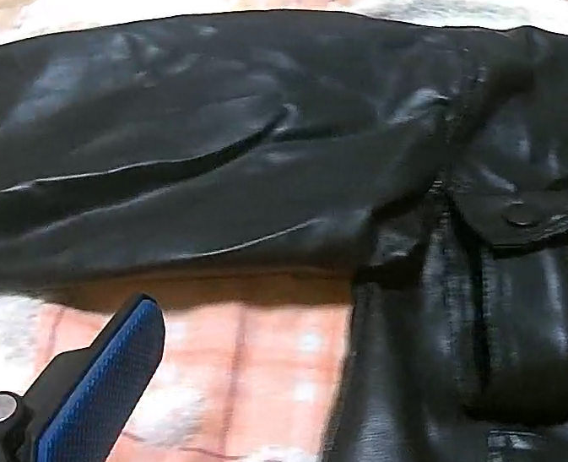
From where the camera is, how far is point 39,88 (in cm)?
24.1

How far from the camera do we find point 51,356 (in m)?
0.18

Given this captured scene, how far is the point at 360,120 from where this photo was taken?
238 millimetres

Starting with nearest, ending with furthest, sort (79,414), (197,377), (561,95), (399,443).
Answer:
(79,414)
(399,443)
(197,377)
(561,95)

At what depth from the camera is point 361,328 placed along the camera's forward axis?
192 millimetres

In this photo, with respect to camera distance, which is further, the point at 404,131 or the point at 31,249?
the point at 404,131

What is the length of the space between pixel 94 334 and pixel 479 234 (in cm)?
15.8

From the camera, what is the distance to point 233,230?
0.20 m

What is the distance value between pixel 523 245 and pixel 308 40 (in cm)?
15.8

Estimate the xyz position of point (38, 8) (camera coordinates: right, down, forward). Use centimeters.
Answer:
(-17.9, -14.6, 31.2)

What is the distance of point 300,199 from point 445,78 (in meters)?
0.11

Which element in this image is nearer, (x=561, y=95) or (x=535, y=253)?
(x=535, y=253)

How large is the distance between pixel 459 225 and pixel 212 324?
0.11m

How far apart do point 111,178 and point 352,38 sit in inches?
6.03

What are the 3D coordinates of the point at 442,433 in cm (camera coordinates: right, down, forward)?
(5.3, 7.4, 17.0)

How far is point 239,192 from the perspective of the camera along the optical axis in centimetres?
20.9

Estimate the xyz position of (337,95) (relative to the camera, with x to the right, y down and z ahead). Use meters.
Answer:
(0.025, -0.066, 0.246)

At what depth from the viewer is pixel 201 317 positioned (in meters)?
0.20

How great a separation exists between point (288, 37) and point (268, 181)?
10.1cm

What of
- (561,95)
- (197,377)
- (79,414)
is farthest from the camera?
(561,95)

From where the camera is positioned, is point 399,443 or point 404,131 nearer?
point 399,443

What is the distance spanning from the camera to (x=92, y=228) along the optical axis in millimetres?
197

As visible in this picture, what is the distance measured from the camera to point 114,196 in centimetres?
20.6
